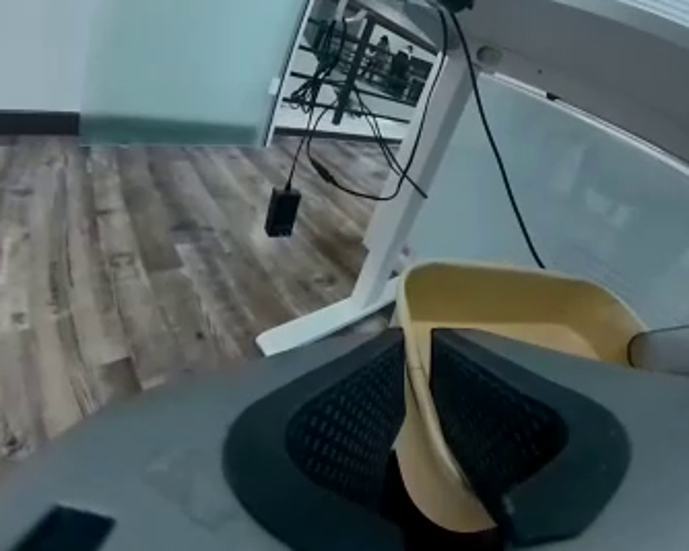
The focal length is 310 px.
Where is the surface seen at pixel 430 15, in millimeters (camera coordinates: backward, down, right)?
(-319, -352, 107)

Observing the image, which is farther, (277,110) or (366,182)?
(366,182)

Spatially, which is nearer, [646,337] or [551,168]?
[646,337]

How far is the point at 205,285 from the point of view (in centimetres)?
82.6

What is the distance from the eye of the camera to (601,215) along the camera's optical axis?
61.7 centimetres

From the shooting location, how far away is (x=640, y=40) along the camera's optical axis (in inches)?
4.83

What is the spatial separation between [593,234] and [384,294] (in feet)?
1.918

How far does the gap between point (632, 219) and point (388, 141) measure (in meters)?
2.196

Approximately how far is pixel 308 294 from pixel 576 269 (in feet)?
2.427

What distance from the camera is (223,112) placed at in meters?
1.375

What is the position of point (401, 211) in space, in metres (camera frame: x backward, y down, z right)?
(-0.645, -0.132, 0.118)

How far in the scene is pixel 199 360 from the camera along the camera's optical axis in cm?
67.7

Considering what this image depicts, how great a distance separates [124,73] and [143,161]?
0.370 metres

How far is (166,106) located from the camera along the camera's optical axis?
1.198 m

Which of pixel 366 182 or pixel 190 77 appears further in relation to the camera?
pixel 366 182

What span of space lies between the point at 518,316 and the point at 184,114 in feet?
5.154

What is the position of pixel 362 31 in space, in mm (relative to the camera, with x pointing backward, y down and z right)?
(-1678, -1603, 56)

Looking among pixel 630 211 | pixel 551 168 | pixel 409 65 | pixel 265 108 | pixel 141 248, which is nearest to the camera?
pixel 630 211

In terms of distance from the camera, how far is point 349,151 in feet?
6.589

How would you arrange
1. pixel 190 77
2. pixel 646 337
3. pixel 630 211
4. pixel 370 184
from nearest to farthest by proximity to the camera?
pixel 646 337, pixel 630 211, pixel 190 77, pixel 370 184

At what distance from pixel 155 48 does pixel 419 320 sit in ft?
4.789

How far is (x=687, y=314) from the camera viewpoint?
523mm

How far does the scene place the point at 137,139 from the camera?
121.1 cm
